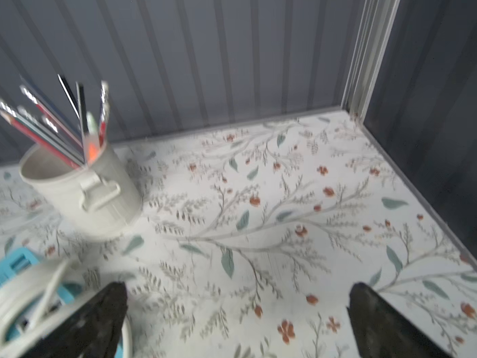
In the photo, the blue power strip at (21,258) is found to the left of the gripper.
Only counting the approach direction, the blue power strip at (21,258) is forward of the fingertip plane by 10.3 cm.
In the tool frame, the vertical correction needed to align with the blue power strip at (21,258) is 9.5 cm down.
